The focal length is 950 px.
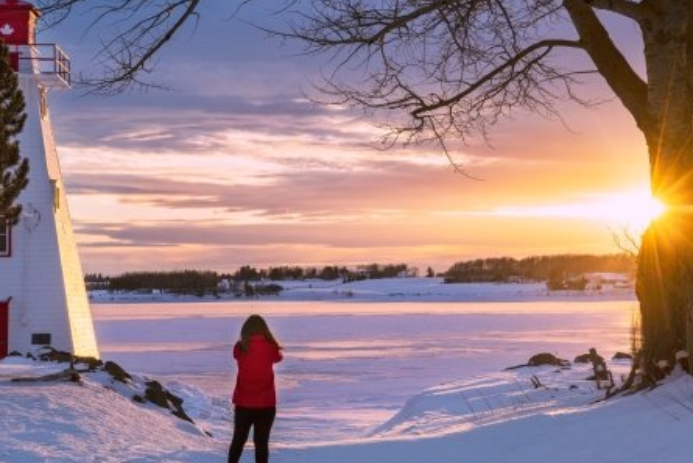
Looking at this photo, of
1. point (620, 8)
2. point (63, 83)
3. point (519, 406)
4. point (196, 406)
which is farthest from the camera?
point (63, 83)

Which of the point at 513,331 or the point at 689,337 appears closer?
the point at 689,337

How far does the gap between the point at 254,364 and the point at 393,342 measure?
2976cm

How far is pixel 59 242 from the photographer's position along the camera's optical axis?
24.0 metres

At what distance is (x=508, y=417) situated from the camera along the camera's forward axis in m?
13.4

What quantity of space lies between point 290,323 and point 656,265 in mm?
44467

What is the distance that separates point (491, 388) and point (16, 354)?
1133cm

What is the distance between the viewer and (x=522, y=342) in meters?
37.7

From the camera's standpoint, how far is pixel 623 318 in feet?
180

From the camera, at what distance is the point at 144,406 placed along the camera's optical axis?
16155mm

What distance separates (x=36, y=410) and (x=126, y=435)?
1.31 metres

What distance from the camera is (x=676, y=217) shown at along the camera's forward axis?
1253 cm

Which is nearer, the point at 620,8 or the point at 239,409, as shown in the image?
the point at 239,409

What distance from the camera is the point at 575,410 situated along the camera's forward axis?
483 inches

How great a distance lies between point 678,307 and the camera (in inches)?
491

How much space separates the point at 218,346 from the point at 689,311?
2825 centimetres

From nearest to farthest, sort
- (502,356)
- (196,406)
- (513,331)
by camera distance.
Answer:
1. (196,406)
2. (502,356)
3. (513,331)

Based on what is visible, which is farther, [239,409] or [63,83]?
[63,83]

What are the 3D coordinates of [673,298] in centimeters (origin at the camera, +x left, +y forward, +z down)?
(-438, 1255, 90)

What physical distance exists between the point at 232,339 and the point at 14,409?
30612mm

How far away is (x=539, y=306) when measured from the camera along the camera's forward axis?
3070 inches

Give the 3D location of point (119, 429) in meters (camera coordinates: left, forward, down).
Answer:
(3.13, 13.35, 2.73)

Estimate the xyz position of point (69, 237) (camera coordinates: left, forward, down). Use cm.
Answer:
(718, 2503, 16)
